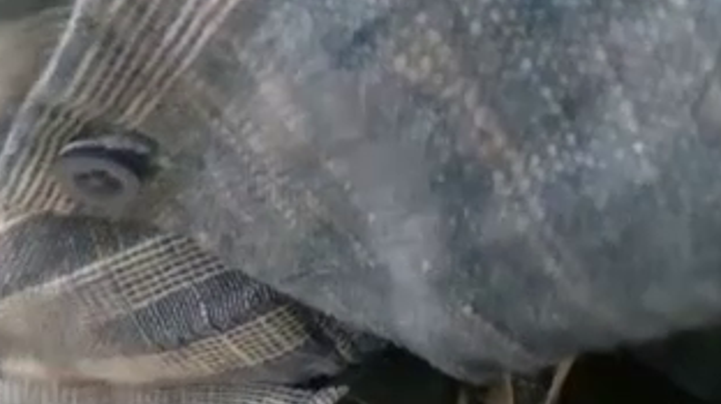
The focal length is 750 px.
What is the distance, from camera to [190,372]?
9.8 cm

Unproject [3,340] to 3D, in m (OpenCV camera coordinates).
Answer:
(-0.047, 0.019, 0.103)

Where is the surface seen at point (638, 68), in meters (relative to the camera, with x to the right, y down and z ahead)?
(0.025, -0.012, 0.065)

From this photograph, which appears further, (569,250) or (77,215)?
(77,215)

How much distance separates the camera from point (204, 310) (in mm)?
94

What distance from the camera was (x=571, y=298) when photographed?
2.86 inches

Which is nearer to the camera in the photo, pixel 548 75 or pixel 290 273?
pixel 548 75

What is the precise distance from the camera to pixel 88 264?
0.318 ft

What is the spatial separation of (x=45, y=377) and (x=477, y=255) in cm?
6.6

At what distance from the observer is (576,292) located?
0.237ft

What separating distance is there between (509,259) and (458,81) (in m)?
0.02

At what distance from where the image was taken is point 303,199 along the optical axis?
83 mm

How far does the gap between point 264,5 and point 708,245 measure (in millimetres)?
49

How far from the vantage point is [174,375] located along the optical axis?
0.10m

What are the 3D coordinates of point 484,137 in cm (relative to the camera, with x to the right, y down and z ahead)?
(1.2, -0.6, 7.2)

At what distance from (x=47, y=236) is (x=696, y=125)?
77 mm

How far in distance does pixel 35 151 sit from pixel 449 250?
5.1cm

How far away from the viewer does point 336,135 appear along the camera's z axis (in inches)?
3.07

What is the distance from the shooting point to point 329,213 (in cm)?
8.2

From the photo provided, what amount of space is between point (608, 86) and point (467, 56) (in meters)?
0.01
